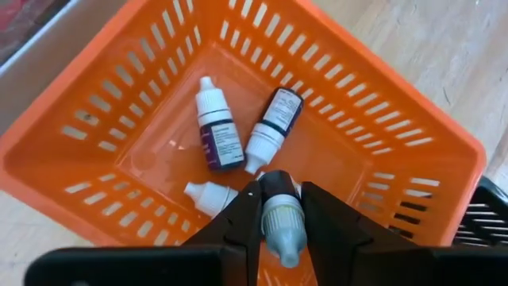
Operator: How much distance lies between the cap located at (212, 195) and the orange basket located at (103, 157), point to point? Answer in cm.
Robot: 5.5 cm.
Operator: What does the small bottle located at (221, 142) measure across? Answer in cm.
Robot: 1.7 cm.
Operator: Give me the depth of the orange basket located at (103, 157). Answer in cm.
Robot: 12.2 cm.
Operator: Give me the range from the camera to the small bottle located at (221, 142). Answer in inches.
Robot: 5.1 in.
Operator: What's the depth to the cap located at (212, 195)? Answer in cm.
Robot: 12.9 cm.
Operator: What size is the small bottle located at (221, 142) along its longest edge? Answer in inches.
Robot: 2.1 in.
